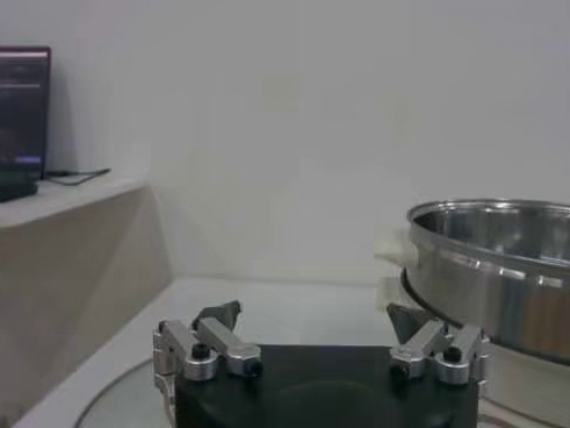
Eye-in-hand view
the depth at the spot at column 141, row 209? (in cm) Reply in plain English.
The spot at column 141, row 209 is at a depth of 82.0 centimetres.
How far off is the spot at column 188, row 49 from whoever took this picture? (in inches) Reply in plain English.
In this image, the depth of the spot at column 188, row 49 is roughly 29.6 inches.
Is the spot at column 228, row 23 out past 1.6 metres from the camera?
No.
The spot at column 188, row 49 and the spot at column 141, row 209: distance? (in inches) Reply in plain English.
The segment joining the spot at column 188, row 49 and the spot at column 141, row 209 has a length of 13.3 inches.
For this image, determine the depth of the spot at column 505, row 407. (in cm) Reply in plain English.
The spot at column 505, row 407 has a depth from the camera of 29.1 centimetres.
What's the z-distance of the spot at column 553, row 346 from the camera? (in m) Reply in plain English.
In this image, the depth of the spot at column 553, row 346 is roughly 0.261 metres.
